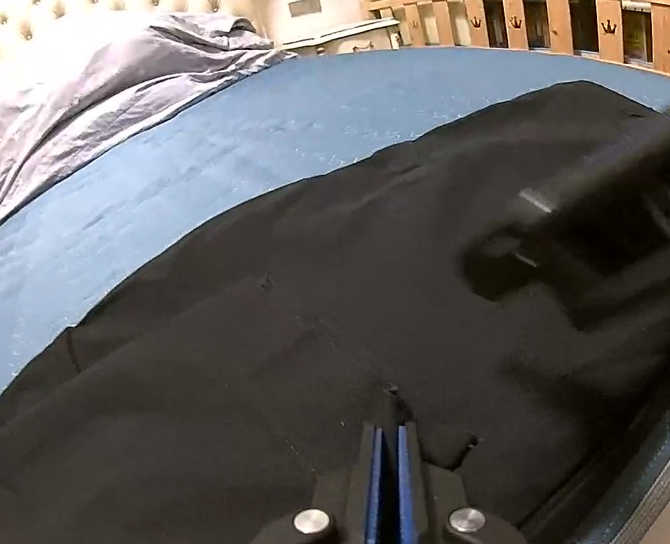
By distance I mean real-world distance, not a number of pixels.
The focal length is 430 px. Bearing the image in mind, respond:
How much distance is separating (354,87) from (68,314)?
53.5cm

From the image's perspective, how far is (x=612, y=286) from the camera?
3.03 inches

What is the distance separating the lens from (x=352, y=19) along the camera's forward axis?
2092mm

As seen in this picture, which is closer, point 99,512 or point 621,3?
point 99,512

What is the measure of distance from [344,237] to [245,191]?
0.594ft

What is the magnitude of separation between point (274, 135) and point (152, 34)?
3.140 ft

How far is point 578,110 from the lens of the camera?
28.7 cm

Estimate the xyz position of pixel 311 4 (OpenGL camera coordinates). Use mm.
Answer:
(-172, 1417, -1964)

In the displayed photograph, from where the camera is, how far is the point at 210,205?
1.228 feet

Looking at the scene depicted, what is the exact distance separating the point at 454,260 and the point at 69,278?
1.199ft

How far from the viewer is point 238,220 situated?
267 mm

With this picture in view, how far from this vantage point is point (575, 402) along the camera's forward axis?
0.11 metres

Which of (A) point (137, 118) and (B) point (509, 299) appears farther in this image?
(A) point (137, 118)

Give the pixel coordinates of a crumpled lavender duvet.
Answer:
(46, 105)

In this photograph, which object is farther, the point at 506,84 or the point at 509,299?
the point at 506,84

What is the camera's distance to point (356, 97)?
57.8 cm

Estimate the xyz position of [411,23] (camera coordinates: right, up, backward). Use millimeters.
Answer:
(326, 1258, -1882)

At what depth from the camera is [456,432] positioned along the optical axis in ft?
0.38
